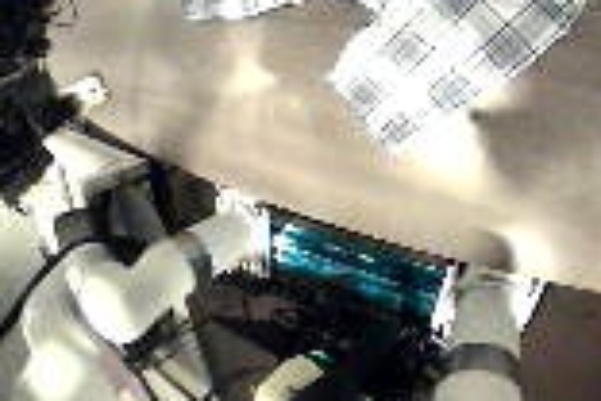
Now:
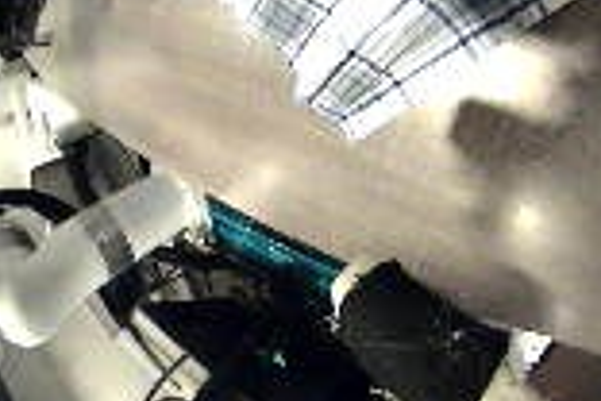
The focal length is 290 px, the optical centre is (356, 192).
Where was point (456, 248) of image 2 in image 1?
[458, 223]
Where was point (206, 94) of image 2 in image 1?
[307, 148]
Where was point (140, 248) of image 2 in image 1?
[219, 266]
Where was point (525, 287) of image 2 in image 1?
[499, 241]
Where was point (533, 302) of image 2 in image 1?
[506, 251]
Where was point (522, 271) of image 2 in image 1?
[495, 231]
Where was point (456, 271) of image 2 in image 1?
[460, 238]
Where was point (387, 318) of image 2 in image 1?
moved
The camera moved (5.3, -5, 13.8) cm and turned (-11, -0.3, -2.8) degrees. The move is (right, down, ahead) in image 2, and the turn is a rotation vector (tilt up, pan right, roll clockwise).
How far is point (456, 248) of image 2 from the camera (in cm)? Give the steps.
Same point in image 1: (458, 223)
Lens distortion: small
Corrected for the turn = (458, 223) rotated by (11, 0.3, 2.8) degrees = (459, 172)
Parallax in y = 172 − 248 = -76 px
Pixels from centre = 172 − 192 = -20 px
Depth = (focal length × move down − pixels from centre × move ahead) / parallax = (290 × (-5) − (-20) × 13.8) / (-76) = (-1450 − (-276)) / (-76) = -1174 / (-76) = 15.4 cm
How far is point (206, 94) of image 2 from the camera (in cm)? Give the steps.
Same point in image 1: (307, 148)
Lens distortion: too large to triangulate
Estimated depth ≈ 18.2 cm
